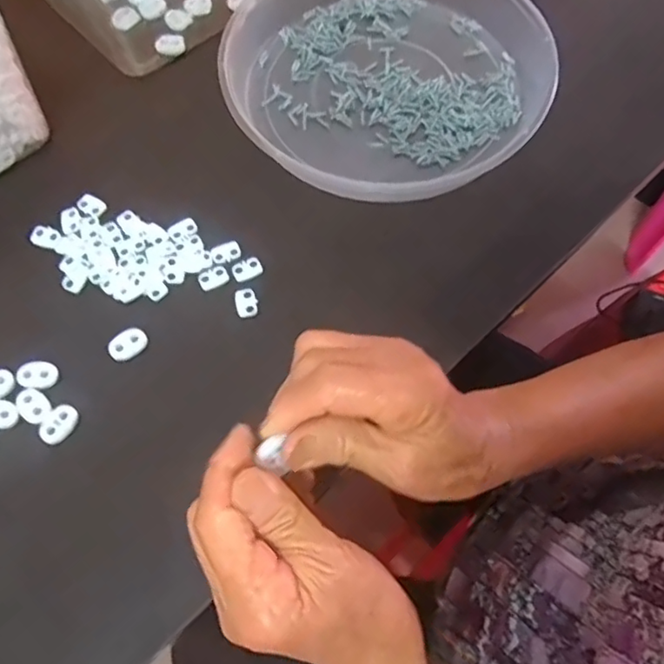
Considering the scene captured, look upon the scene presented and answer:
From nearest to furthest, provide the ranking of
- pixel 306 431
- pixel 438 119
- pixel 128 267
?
pixel 306 431 < pixel 128 267 < pixel 438 119

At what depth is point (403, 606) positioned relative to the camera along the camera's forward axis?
0.25m

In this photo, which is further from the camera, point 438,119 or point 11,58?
point 438,119

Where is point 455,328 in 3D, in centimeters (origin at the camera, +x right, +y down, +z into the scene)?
(12.9, -0.4, 59.3)

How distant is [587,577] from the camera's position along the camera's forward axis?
0.31m

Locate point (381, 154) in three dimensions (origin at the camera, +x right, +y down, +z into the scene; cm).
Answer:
(3.6, -12.9, 41.1)

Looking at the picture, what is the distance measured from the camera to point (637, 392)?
1.013 ft

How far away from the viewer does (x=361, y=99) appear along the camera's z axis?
42.9 cm

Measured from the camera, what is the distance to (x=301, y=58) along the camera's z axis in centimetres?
44.9

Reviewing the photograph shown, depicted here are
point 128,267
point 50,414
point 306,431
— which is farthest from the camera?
point 128,267

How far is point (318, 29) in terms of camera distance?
46.1 centimetres

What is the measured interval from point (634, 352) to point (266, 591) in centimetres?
23.9

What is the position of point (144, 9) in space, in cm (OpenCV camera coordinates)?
(-15.4, -26.7, 47.1)

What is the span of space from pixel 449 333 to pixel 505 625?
0.31 m

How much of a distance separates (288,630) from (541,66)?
0.41 meters

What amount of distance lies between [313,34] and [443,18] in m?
0.11

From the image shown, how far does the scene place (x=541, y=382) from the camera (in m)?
0.31

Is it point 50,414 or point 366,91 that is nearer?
point 50,414

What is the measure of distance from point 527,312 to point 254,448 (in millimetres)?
1002

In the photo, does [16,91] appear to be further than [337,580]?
Yes

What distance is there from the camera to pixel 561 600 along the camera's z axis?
12.40 inches

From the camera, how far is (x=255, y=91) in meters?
0.44

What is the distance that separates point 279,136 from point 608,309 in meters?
0.45
